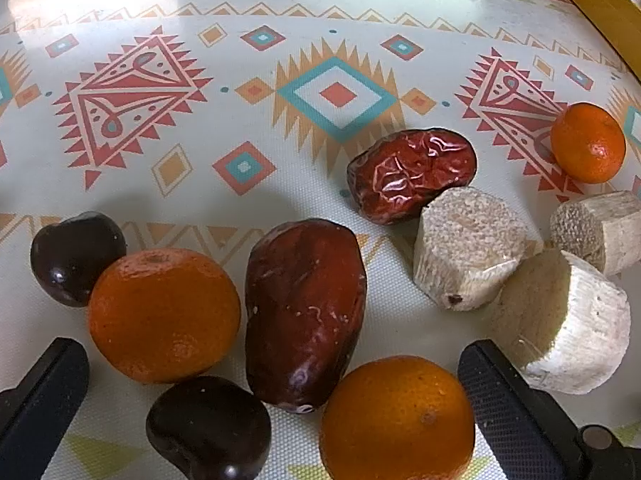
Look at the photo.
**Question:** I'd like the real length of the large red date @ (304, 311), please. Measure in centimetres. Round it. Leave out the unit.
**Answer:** 5

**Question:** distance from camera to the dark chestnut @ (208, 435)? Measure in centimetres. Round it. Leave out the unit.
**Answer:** 8

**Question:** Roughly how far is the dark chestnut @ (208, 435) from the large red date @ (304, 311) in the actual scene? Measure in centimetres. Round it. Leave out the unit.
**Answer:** 3

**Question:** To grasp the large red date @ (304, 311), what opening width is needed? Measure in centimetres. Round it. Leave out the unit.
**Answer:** 3

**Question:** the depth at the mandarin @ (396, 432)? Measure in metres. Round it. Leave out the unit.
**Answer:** 0.08

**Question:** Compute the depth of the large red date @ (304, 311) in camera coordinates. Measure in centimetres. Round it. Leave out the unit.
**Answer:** 10

